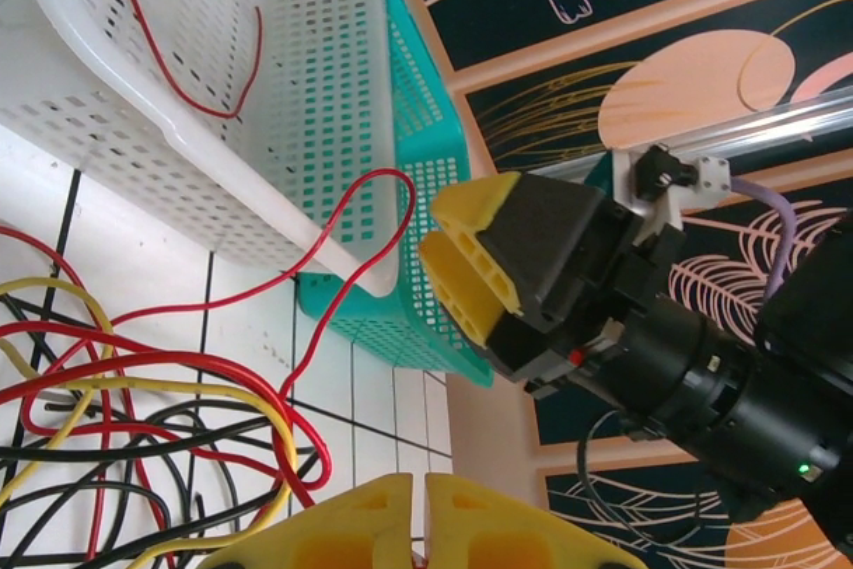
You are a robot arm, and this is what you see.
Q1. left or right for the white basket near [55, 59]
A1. left

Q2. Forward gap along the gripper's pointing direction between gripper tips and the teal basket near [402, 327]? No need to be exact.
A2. 0.29 m

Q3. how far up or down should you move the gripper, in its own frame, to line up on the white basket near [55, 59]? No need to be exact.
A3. 0.06 m up

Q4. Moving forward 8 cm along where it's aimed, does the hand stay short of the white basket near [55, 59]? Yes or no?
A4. yes

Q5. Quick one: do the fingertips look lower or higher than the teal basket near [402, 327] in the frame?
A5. lower

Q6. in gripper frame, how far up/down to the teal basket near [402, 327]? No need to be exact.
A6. 0.13 m down

